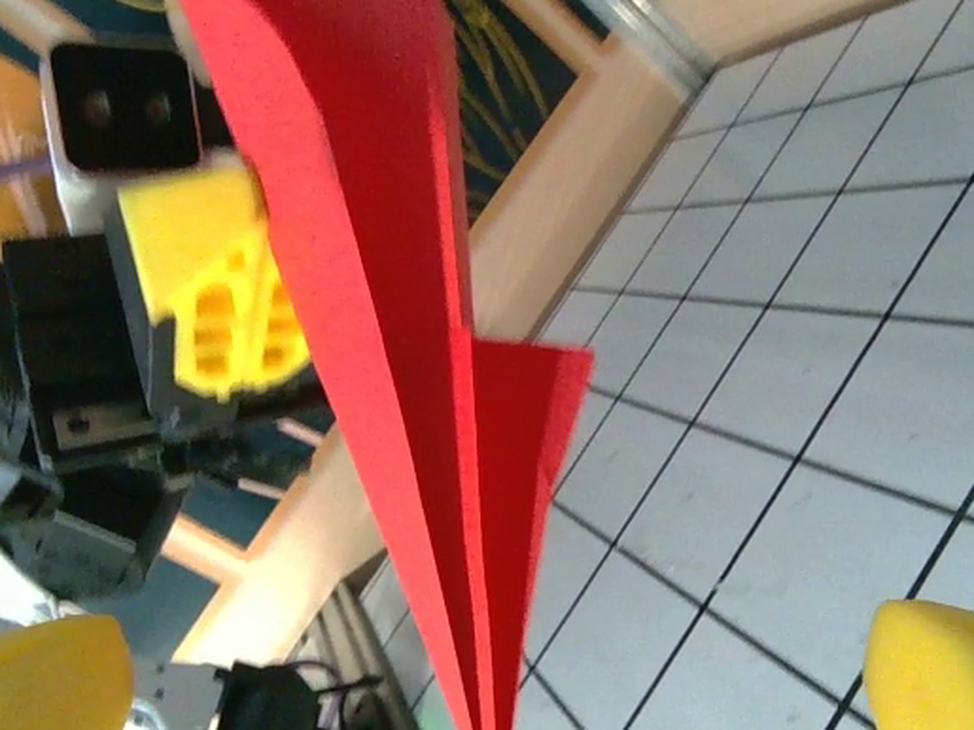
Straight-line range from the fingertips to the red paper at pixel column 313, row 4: 11.4 centimeters.
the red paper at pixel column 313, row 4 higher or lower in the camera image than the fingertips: Higher.
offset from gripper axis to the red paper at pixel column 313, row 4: Left: 3.2 centimeters, up: 7.2 centimeters.
